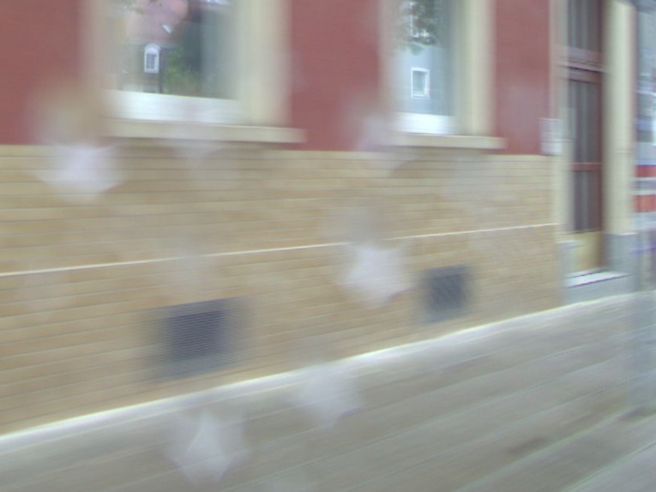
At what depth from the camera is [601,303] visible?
8702 mm

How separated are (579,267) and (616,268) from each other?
4.21 ft

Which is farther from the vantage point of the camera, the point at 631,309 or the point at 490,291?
the point at 631,309

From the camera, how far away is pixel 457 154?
721 cm

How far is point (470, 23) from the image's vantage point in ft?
24.2

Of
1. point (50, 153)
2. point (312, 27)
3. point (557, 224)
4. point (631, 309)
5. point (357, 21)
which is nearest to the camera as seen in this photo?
point (50, 153)

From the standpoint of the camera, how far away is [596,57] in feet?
31.4

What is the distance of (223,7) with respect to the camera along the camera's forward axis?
5.38 meters

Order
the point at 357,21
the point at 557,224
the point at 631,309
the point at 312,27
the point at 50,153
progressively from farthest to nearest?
the point at 631,309
the point at 557,224
the point at 357,21
the point at 312,27
the point at 50,153

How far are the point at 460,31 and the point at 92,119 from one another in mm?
3953

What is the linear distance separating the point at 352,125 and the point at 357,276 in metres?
1.03

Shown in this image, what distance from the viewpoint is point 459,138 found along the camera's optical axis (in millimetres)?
7053

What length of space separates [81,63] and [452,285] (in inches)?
151

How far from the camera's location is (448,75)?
24.5 ft

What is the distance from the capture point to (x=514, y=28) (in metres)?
7.77

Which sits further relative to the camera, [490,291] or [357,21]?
[490,291]

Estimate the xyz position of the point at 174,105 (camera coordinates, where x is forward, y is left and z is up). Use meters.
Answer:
(5.08, 0.93, 0.82)

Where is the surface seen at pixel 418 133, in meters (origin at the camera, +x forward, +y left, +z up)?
(6.64, -0.67, 0.83)

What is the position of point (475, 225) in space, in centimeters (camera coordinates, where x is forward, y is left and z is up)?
(742, -119, 18)

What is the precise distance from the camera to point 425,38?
7707 millimetres

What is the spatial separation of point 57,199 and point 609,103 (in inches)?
295

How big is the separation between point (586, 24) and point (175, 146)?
5945 mm
